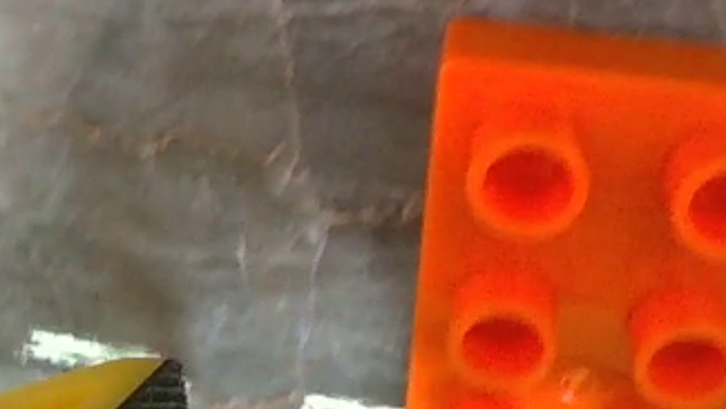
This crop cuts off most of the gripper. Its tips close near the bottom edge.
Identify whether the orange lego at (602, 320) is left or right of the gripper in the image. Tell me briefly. Right, that's it.
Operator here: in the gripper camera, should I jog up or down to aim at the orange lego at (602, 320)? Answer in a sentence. Nudge it up.
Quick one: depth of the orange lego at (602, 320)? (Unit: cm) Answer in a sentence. I'd estimate 7.7 cm.
